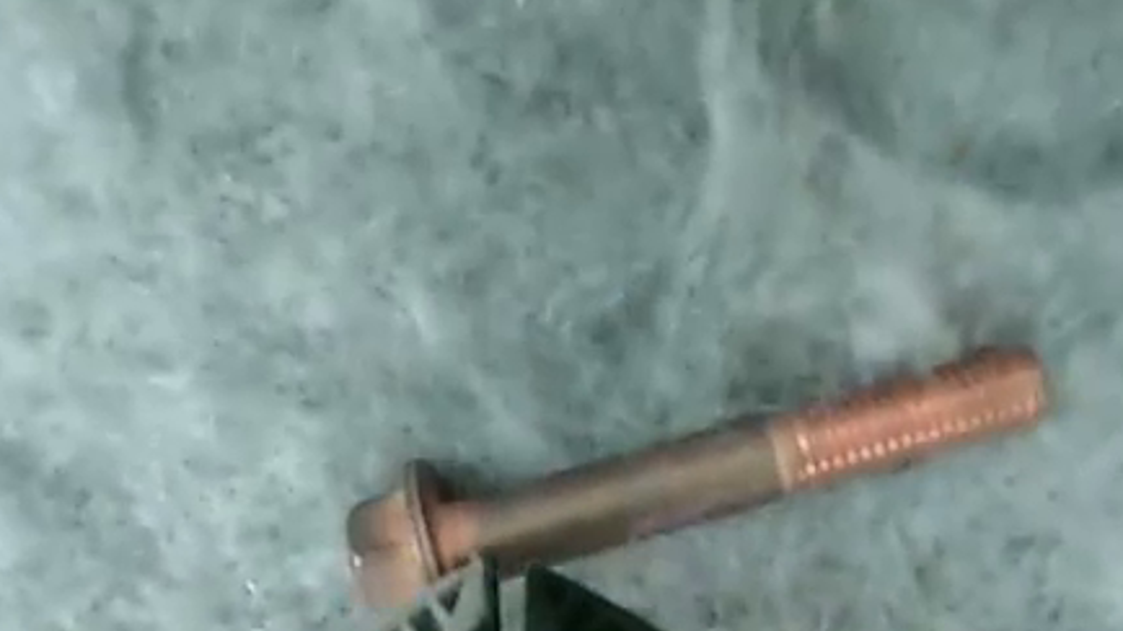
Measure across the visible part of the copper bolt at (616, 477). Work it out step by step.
Actual size ≈ 8.1 cm
Edge pixels: (349, 550), (1041, 363)
Size in the image = √((1041 − 349)² + (550 − 363)²) = 717 px
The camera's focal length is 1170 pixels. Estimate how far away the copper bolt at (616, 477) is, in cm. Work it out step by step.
Distance from the camera = focal length × actual size ÷ size in the image = 1170 × 8.1 ÷ 717 = 13.2 cm
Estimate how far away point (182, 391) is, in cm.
13.3
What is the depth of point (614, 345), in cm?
13.1
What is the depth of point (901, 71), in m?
0.12
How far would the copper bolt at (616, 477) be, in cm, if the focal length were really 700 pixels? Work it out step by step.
Distance from the camera = focal length × actual size ÷ size in the image = 700 × 8.1 ÷ 717 = 7.9 cm
